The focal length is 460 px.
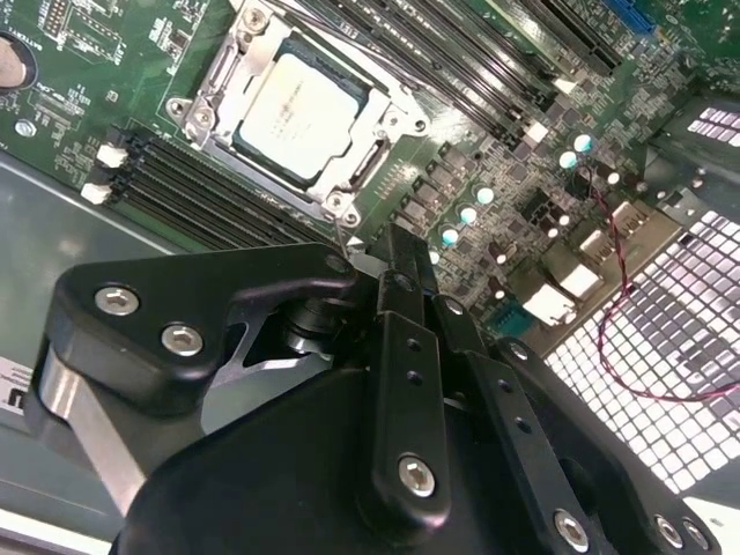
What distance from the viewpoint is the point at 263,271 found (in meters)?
0.095

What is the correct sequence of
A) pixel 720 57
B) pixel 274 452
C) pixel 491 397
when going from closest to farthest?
pixel 274 452, pixel 491 397, pixel 720 57

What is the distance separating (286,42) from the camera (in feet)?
0.624

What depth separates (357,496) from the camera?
0.063 m

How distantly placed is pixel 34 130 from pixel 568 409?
246mm

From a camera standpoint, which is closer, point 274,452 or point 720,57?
point 274,452

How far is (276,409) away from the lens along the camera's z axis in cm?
7.2

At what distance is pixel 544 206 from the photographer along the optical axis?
22.7cm

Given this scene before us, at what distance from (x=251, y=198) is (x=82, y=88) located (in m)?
0.086

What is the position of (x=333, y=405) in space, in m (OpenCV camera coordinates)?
(-0.006, 0.022, 0.078)

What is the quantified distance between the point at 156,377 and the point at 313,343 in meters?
0.049

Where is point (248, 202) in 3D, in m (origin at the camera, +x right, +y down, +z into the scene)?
(-0.060, -0.036, 0.228)

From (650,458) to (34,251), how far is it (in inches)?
11.72

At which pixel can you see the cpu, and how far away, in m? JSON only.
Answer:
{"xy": [298, 113], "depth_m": 0.202}

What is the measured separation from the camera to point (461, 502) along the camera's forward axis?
0.228 feet

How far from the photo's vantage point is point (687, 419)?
0.164 metres

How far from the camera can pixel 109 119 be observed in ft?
0.683

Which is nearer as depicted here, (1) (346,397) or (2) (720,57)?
(1) (346,397)
